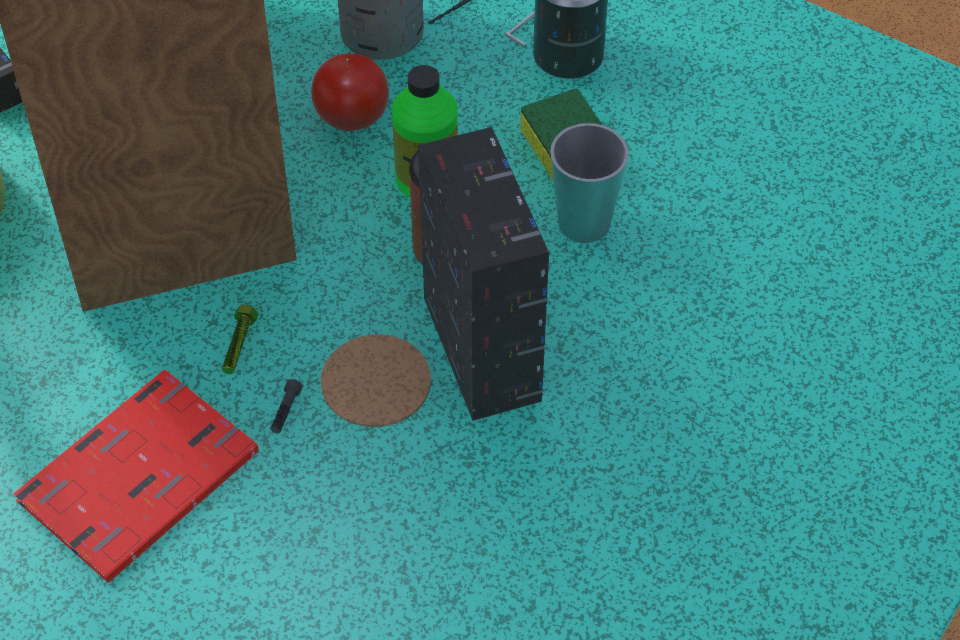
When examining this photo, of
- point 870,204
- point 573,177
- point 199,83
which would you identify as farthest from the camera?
point 870,204

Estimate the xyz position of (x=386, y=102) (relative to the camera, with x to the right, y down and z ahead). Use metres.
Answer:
(-0.094, -0.218, 1.860)

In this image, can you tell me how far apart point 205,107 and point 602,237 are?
42.6 centimetres

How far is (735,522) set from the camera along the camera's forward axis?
1612 millimetres

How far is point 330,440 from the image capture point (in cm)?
166.2

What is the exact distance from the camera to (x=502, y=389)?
164.9 centimetres

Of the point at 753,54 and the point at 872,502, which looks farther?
the point at 753,54

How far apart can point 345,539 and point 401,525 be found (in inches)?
1.97

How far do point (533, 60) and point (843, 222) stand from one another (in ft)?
1.218

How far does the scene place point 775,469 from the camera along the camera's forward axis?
164.4 centimetres

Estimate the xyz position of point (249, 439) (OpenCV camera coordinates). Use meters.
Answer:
(-0.205, 0.106, 1.649)

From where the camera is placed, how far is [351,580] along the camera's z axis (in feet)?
5.178

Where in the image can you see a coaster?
(375, 380)

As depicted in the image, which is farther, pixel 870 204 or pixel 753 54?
pixel 753 54

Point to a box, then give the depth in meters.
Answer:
(483, 272), 1.504 meters

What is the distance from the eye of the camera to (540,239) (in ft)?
4.983

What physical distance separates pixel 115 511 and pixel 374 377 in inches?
10.37

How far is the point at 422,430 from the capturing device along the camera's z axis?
5.475 feet

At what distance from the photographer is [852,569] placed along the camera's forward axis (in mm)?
1585
